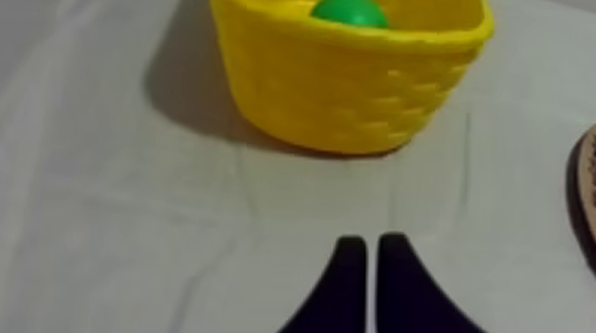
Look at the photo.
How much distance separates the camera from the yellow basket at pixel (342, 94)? roughly 0.357 m
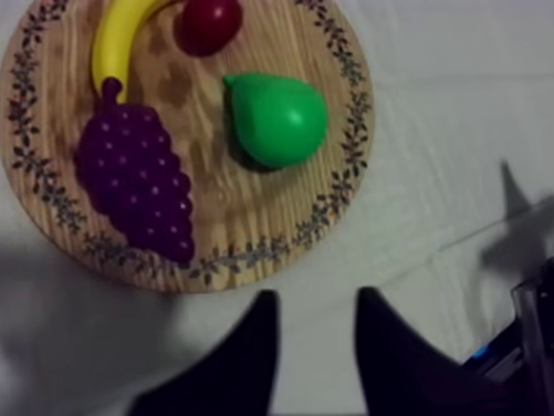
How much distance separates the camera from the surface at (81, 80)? roughly 0.309 m
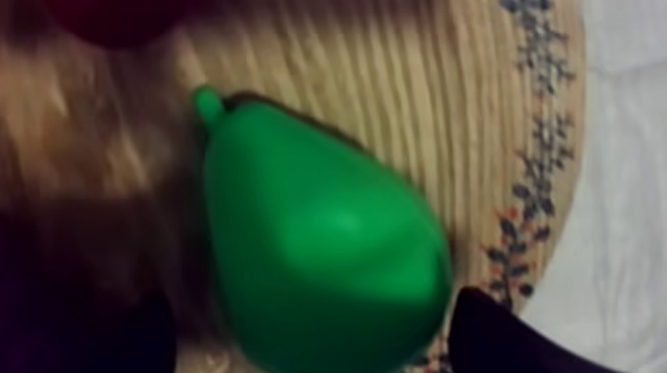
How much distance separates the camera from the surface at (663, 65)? roughly 0.193 m
